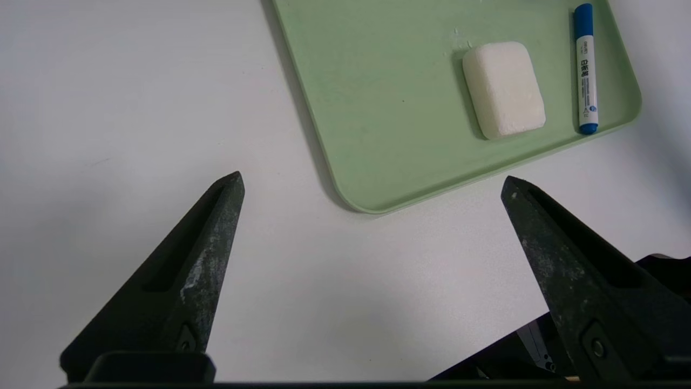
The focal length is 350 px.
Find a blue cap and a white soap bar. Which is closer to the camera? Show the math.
Blue cap: pixel (579, 26), depth ≈ 37.5 cm
White soap bar: pixel (498, 65), depth ≈ 30.8 cm
Depths: 30.8 < 37.5
Answer: white soap bar
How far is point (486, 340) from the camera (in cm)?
30.2
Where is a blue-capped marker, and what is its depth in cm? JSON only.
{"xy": [584, 109], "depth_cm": 35.8}
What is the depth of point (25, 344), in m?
0.205
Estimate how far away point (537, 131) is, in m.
0.348
